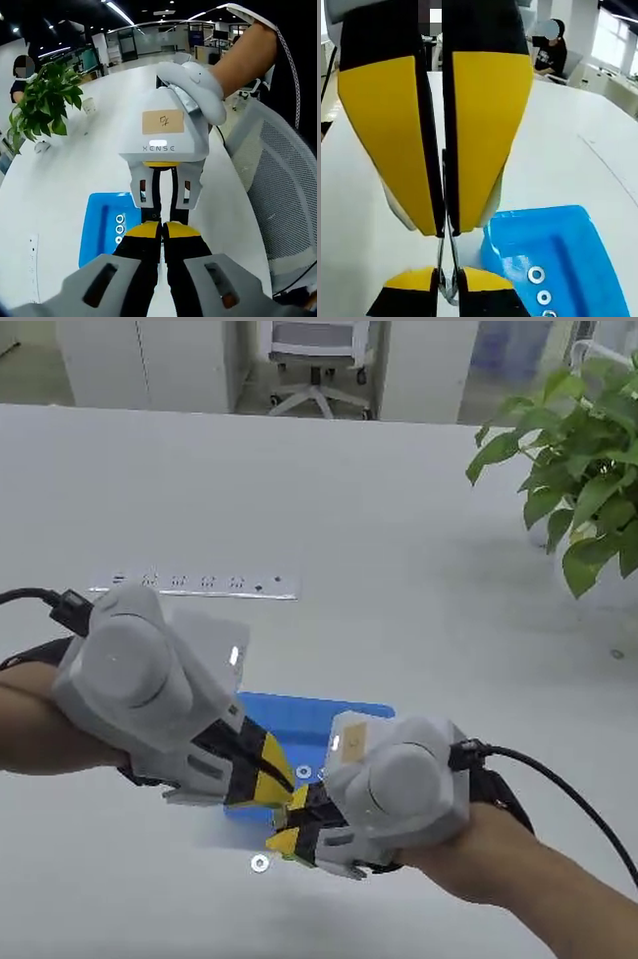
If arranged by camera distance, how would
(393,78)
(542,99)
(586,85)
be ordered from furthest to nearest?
1. (586,85)
2. (542,99)
3. (393,78)

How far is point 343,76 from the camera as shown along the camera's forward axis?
0.130 feet

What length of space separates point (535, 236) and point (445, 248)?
4.03 inches

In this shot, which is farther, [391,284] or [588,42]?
[588,42]

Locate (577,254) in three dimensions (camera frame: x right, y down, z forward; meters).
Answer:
(0.115, 0.104, 0.198)

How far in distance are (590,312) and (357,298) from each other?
0.24 meters

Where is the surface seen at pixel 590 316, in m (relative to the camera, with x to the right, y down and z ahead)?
(0.126, 0.159, 0.148)

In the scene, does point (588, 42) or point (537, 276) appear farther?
point (588, 42)

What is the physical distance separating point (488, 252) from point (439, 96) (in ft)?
1.45

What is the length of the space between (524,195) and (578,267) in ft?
0.41

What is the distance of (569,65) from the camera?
2.08 meters

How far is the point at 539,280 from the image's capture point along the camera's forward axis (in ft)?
0.60

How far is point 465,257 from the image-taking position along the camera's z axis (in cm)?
19.7

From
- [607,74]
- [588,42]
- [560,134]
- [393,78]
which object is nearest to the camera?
[393,78]

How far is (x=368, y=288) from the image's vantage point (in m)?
0.15

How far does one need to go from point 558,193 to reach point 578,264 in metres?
0.12

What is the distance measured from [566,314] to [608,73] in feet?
11.40

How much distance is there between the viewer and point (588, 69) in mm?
3021

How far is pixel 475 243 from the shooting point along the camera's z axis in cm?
21.2

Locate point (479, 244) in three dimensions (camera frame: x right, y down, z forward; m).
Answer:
(0.002, 0.093, 0.212)

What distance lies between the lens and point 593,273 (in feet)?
0.55

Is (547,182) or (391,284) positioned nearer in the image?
(391,284)

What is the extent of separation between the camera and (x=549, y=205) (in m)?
0.28
